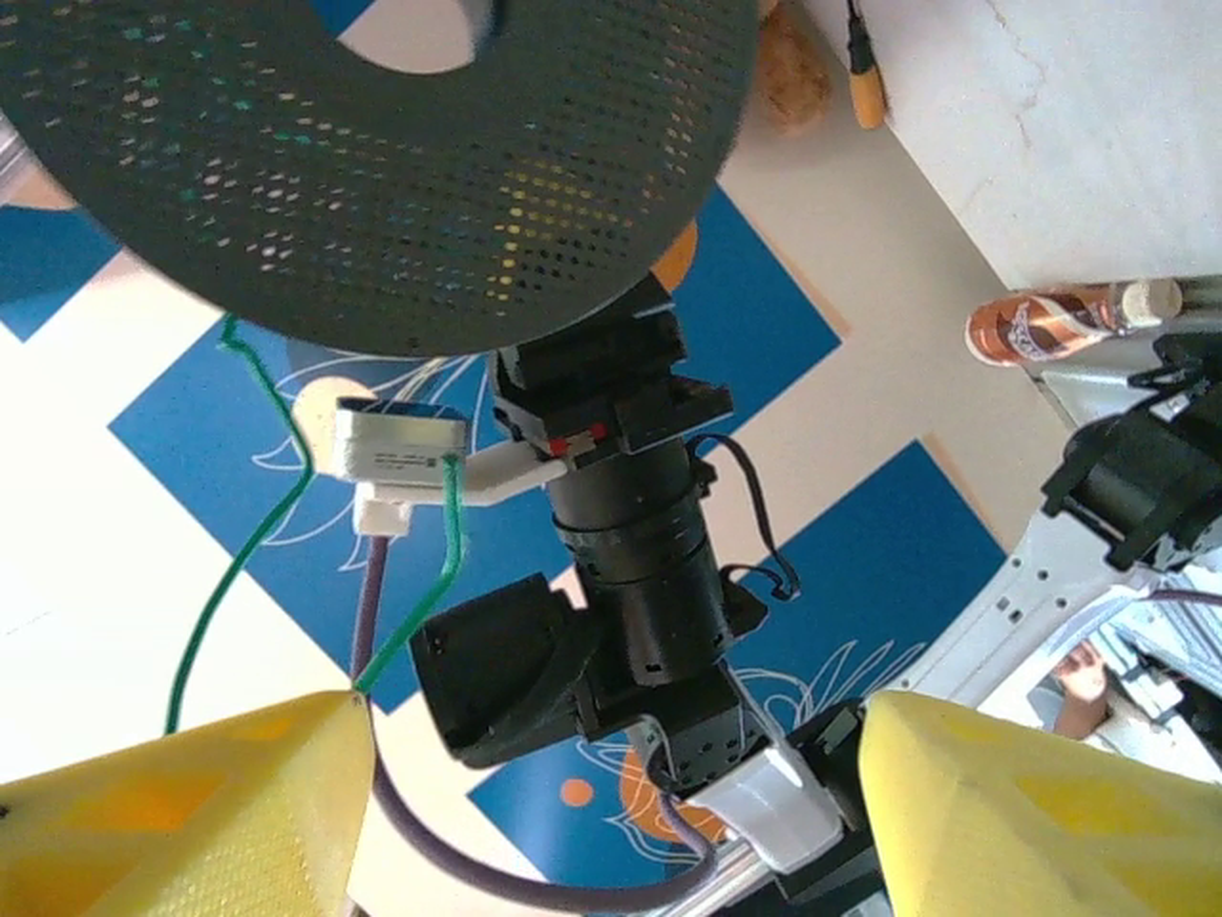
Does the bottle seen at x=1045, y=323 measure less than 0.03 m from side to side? no
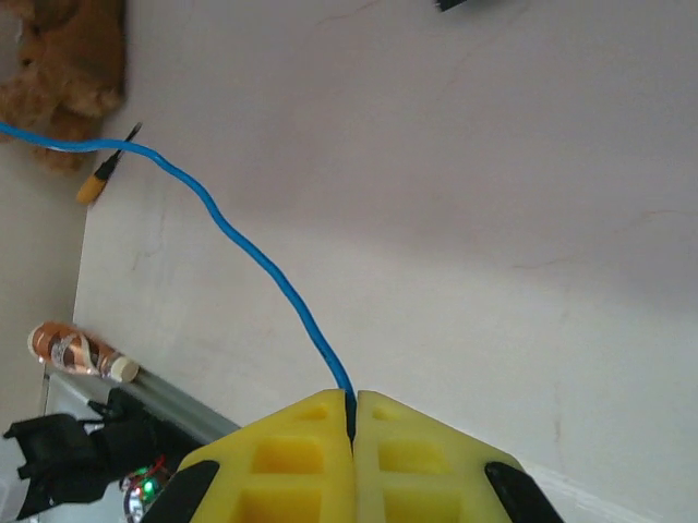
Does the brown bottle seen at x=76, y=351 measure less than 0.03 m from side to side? no
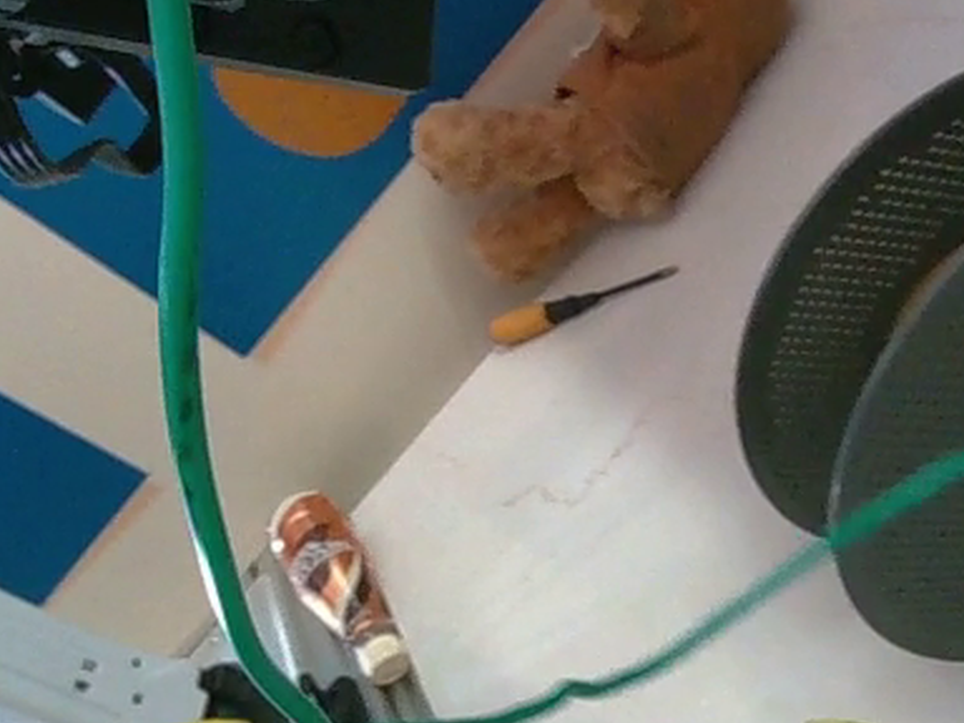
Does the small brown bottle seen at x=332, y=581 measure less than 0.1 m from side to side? yes
